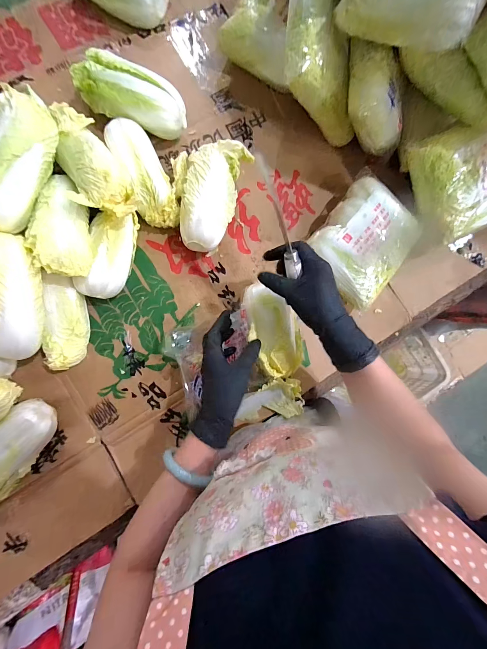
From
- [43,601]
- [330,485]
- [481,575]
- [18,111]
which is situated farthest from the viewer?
[43,601]

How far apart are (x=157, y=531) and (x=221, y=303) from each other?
0.312m

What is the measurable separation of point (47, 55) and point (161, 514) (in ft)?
2.330

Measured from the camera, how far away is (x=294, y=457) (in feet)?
0.849

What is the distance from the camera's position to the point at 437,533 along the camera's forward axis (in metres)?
0.176

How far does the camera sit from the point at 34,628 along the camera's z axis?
675 mm

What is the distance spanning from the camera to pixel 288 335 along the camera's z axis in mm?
413

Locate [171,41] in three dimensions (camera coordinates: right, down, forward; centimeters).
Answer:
(-12.3, -48.0, 48.4)

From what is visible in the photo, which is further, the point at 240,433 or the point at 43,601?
the point at 43,601

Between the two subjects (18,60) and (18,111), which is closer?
(18,111)

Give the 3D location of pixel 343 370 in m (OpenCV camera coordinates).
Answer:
(0.127, 0.059, 0.356)

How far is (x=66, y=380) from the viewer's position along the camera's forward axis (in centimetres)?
43.0

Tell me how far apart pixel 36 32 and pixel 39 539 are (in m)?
0.802

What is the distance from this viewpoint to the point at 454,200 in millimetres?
447

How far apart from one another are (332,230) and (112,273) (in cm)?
33.4

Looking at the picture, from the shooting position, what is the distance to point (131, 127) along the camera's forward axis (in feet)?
1.366

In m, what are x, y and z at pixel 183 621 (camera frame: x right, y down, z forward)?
(-0.038, 0.186, 0.172)

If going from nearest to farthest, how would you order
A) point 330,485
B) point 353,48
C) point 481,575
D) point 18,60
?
point 481,575 < point 330,485 < point 353,48 < point 18,60

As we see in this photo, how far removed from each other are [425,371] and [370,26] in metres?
1.205

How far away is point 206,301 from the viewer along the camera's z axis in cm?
46.4

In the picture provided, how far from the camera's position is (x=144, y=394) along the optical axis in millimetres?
442

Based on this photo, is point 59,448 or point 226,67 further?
point 226,67

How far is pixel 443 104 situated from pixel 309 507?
22.49 inches
